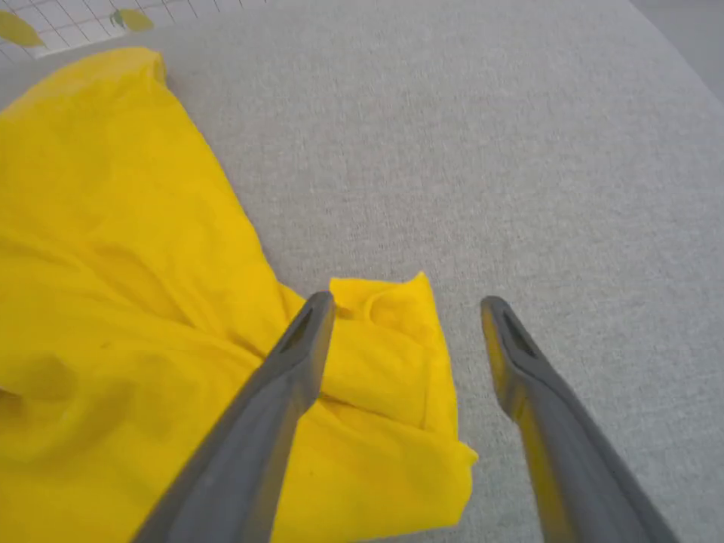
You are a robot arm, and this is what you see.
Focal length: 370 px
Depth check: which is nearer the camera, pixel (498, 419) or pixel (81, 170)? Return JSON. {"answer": "pixel (498, 419)"}
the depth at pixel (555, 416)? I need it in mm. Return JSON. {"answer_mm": 70}
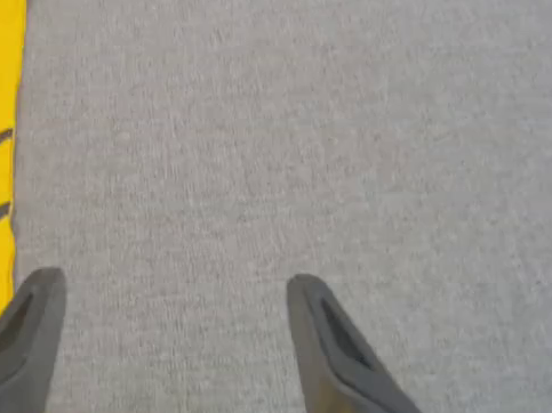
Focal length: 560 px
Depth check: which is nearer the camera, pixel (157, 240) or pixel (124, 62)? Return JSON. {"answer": "pixel (157, 240)"}
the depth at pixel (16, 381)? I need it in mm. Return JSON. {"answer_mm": 75}
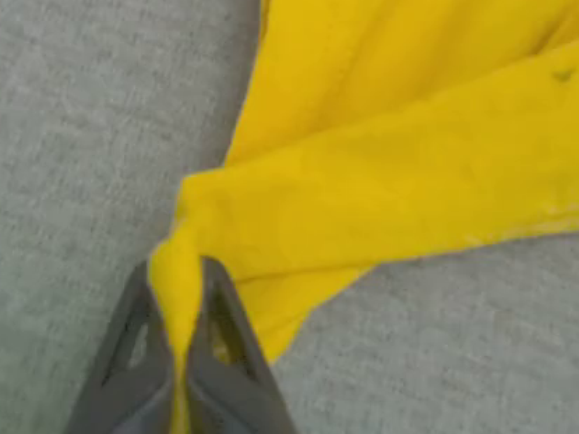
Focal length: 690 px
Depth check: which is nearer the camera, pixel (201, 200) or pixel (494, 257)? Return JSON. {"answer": "pixel (201, 200)"}
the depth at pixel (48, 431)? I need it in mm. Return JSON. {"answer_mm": 101}
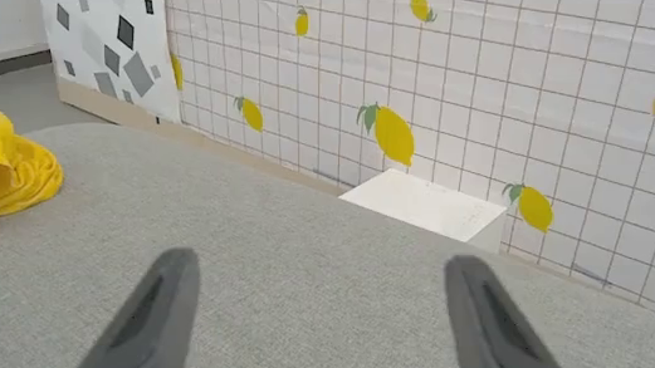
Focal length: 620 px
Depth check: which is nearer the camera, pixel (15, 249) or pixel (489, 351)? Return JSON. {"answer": "pixel (489, 351)"}
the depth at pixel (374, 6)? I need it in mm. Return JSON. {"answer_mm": 981}
